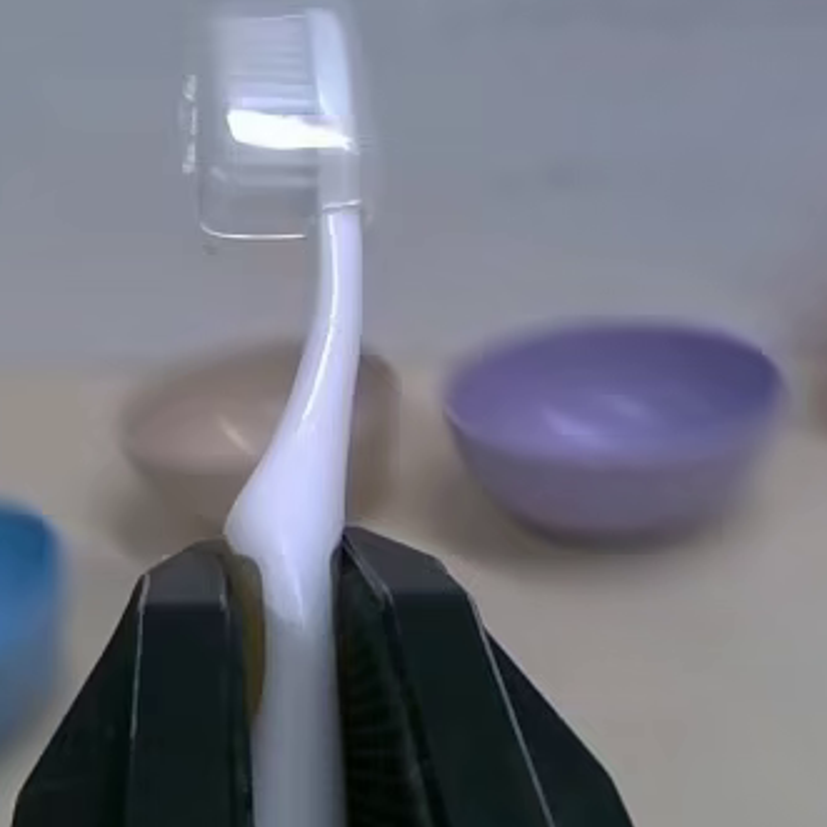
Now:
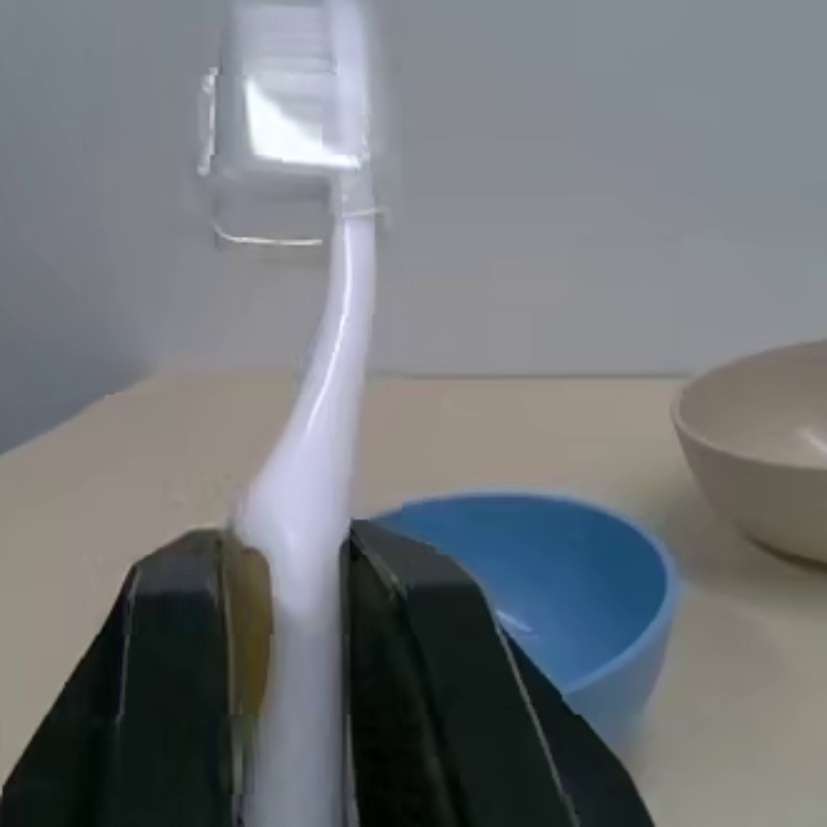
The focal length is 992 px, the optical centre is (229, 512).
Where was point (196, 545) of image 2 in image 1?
on the gripper
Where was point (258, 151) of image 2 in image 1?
moved
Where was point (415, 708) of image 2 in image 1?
on the gripper
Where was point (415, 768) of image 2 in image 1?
on the gripper
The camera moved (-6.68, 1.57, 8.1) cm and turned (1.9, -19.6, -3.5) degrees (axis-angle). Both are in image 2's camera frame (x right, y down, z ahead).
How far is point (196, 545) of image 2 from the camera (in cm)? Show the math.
Same point in image 1: it moves with the camera, so can't triangulate
Depth ~ 8.6 cm
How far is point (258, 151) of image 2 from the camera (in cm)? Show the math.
Same point in image 1: it moved, so can't triangulate
Depth ~ 13.1 cm
